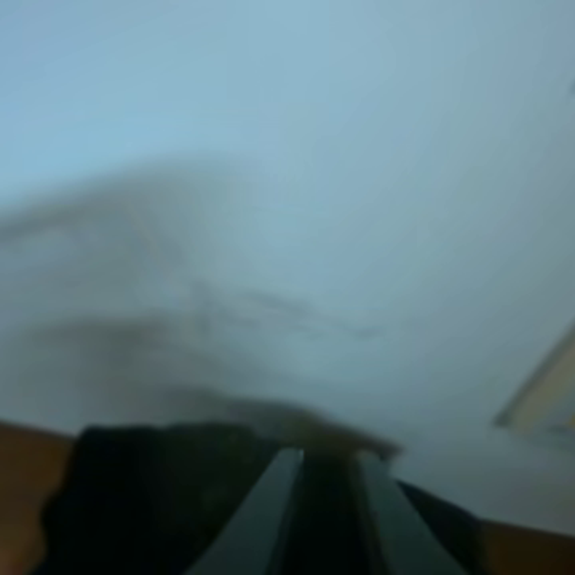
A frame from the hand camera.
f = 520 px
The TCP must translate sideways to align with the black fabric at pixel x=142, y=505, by 8.7 cm to the left.
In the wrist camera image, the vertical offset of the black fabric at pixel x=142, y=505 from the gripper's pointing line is 12.5 cm down.
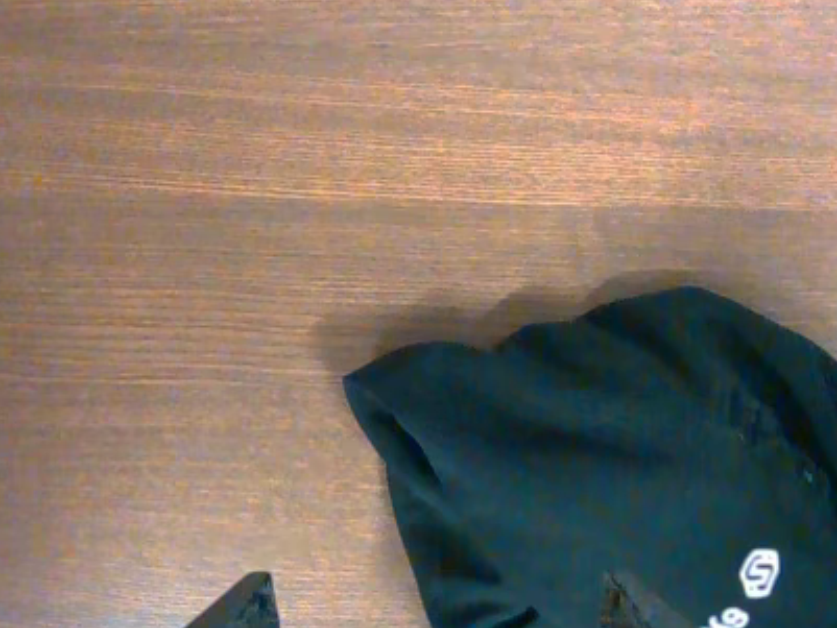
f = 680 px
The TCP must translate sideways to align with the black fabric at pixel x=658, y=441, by 10.1 cm to the right.
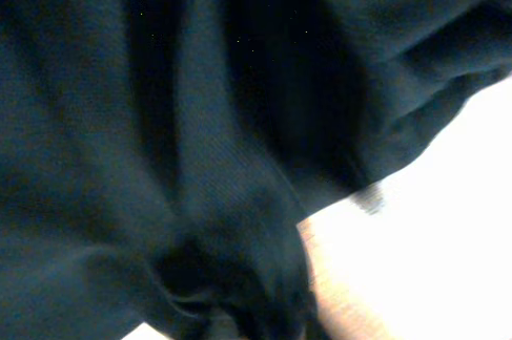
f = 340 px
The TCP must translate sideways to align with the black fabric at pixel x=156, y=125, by 3.6 cm to the left.
